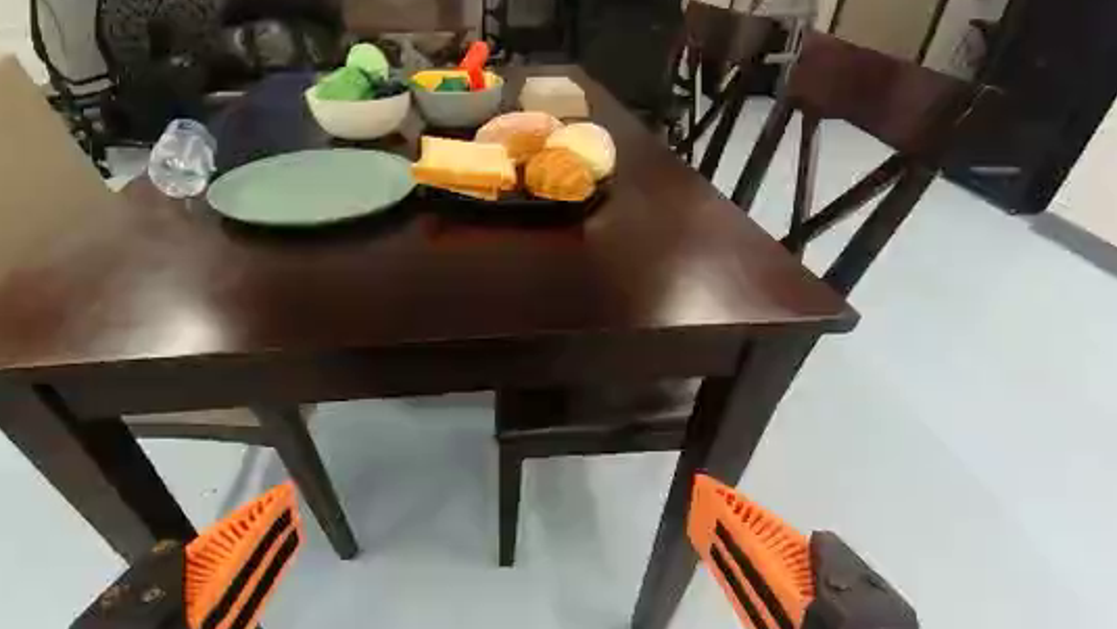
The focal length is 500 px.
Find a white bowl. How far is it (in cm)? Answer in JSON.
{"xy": [345, 118], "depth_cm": 76.7}
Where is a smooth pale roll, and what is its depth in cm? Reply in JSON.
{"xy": [587, 138], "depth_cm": 63.6}
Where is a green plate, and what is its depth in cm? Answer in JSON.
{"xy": [322, 184], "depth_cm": 64.2}
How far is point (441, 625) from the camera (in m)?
0.916
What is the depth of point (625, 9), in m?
2.858
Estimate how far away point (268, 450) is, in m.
1.220
